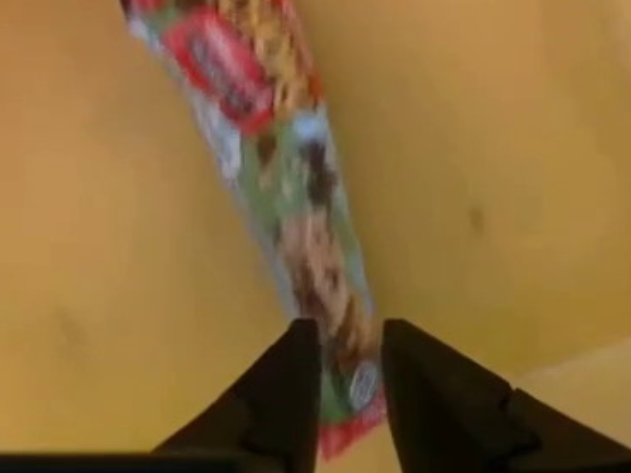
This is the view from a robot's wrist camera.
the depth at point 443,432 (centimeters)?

7.5 cm

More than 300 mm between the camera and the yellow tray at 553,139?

No

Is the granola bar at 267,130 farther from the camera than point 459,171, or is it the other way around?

Point 459,171

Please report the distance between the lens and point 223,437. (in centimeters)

6.0 cm

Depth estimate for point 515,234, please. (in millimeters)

154 mm

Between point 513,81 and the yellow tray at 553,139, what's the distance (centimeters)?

1.9 cm

